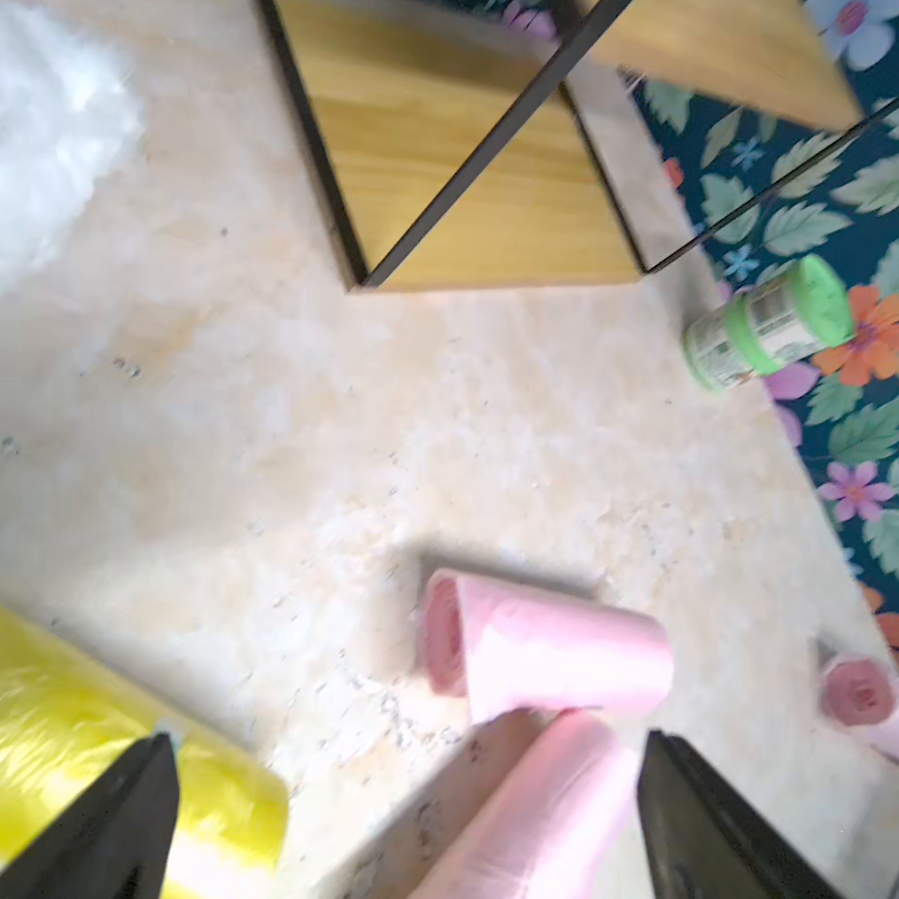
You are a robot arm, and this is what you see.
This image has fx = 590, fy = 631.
The camera sees the pink roll located at (522, 645) at a depth of 0.267 metres.
To bring the tool in line with the pink roll located at (522, 645), nudge it right.
